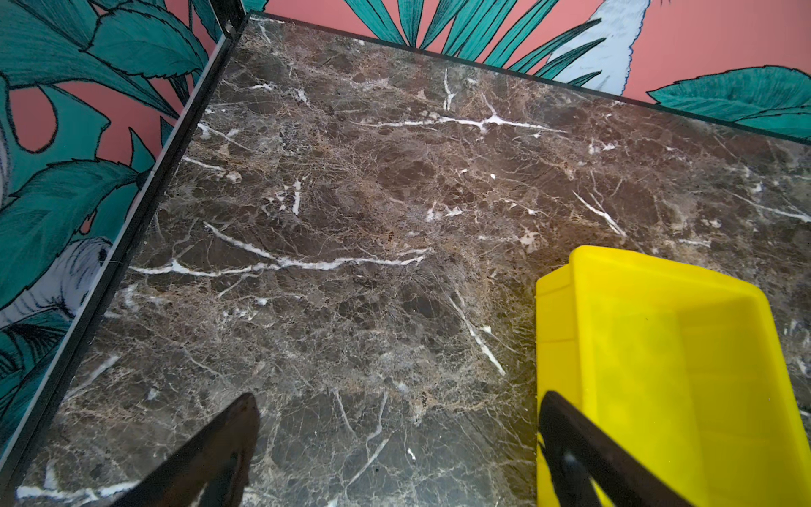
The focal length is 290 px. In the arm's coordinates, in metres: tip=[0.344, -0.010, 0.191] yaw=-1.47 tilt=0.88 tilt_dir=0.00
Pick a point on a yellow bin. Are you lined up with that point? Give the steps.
Yellow bin: at (660, 352)
Going straight down, the gripper lands at: (370, 388)
Gap right in the image ~ 0.298 m
Gap up in the image ~ 0.029 m
Image right, in the arm's axes = (cos(yaw), sin(yaw)) = (cos(-1.47), sin(-1.47)) = (0.101, -0.995)
Image up, in the arm's axes = (-sin(yaw), cos(yaw)) = (0.995, 0.101)
Move = gap right * image right + gap up * image up = 0.298 * (0.101, -0.995) + 0.029 * (0.995, 0.101) = (0.059, -0.294) m
Target = tip + move = (0.344, -0.010) + (0.059, -0.294) = (0.403, -0.304) m
Length of the move = sqrt(0.059**2 + (-0.294)**2) = 0.300 m
Lined up (within 0.02 m)? 0.300 >= 0.02, so no
